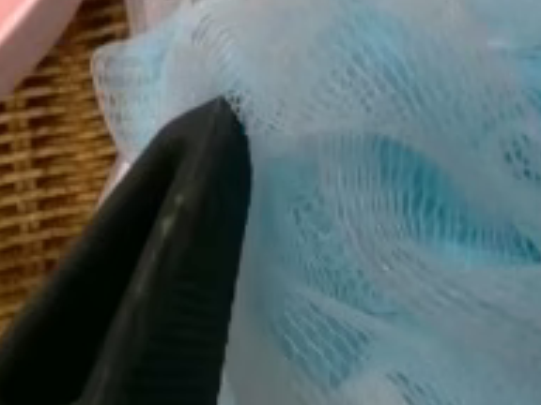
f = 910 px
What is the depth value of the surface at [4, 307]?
23.3 centimeters
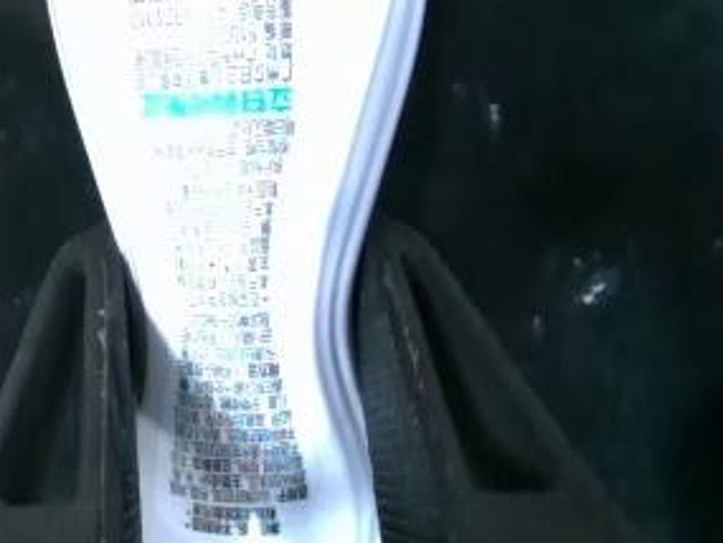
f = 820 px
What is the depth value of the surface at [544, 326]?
15.0 centimeters
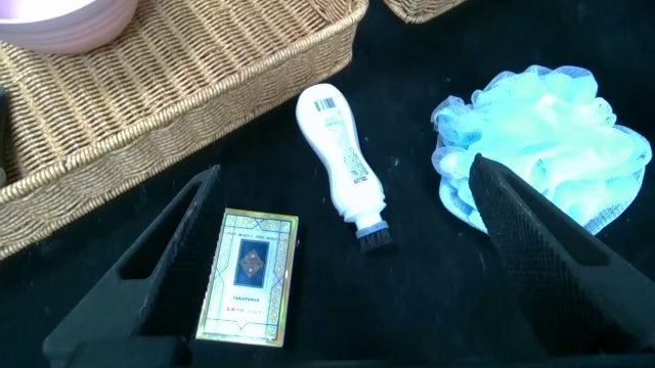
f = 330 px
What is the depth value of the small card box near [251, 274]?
24.6 centimeters
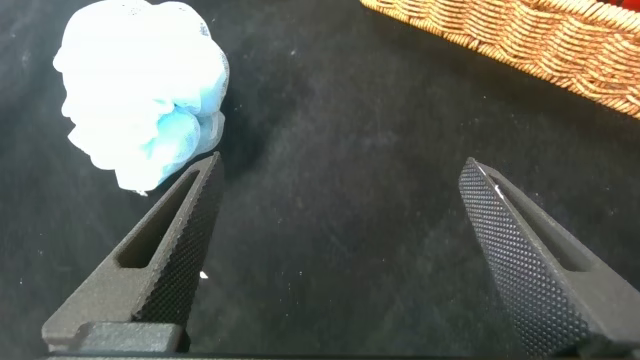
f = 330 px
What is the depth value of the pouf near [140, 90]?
22.2 centimeters
